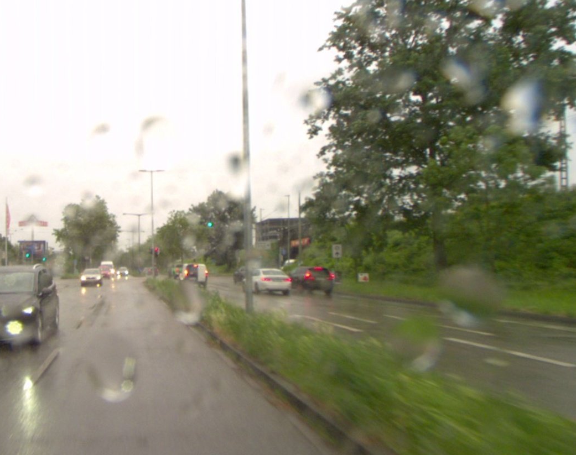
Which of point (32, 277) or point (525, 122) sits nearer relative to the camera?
point (32, 277)

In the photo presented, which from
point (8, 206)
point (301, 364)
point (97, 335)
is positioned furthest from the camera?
point (8, 206)

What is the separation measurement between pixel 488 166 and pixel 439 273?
1296 cm

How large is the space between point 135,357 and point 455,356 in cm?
581

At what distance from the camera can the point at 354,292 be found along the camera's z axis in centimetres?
3214

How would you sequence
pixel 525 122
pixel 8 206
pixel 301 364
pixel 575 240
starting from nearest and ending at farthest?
pixel 301 364, pixel 575 240, pixel 525 122, pixel 8 206

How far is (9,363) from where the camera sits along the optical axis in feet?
25.1

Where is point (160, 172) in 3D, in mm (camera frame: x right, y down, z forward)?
(-11876, -5183, 45648)

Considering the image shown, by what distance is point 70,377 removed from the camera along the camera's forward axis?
22.4ft

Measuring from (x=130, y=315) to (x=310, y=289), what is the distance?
16.0 metres

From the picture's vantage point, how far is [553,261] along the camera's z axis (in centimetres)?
3257

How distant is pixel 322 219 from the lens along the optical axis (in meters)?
38.5

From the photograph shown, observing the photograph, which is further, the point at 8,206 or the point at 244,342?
the point at 8,206

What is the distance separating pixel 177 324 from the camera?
13862mm

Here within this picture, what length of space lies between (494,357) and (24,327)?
8626mm

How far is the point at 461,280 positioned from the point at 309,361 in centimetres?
3031

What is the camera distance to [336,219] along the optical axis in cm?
4035

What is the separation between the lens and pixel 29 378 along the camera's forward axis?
261 inches

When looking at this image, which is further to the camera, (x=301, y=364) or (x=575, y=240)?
(x=575, y=240)

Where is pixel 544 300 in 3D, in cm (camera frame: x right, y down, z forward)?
(955, 310, 2457)

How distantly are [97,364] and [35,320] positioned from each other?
1.93 m

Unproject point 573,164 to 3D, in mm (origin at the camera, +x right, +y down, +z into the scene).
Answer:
(16241, -3616, 38930)

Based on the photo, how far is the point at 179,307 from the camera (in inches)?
649
